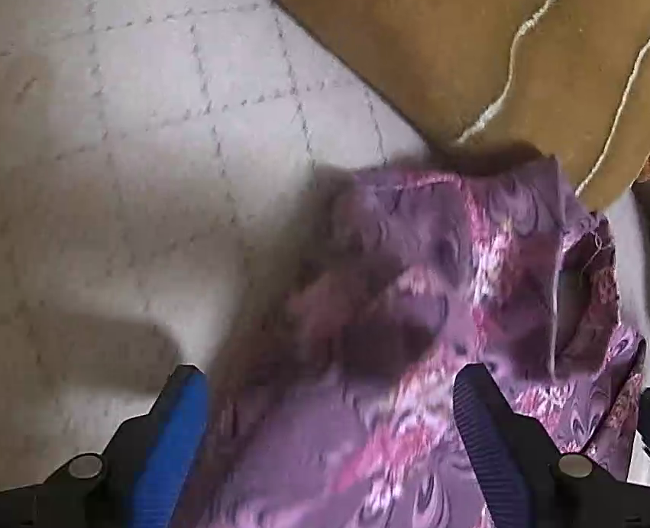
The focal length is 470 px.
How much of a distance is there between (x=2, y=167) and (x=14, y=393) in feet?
0.202

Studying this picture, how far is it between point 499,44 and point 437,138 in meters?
0.051

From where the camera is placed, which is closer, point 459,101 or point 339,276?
point 339,276

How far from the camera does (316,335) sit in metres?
0.141

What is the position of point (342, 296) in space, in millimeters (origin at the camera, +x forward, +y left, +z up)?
(146, -5, -10)

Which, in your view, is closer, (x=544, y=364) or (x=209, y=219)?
(x=209, y=219)

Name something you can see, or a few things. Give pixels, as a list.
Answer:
- purple floral garment (354, 438)

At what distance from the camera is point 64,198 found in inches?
4.59

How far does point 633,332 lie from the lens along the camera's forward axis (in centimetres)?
30.5

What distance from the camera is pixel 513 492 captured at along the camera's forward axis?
0.072 m

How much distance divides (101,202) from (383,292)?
8.9 centimetres

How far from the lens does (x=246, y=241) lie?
0.491 ft

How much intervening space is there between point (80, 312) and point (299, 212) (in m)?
0.080

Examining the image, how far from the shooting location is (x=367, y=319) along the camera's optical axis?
0.470ft

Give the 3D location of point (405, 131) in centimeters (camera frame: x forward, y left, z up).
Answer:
(19.5, -3.4, 5.7)

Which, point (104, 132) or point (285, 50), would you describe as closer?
point (104, 132)

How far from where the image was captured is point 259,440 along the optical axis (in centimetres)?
12.4

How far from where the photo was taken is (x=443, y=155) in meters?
0.205
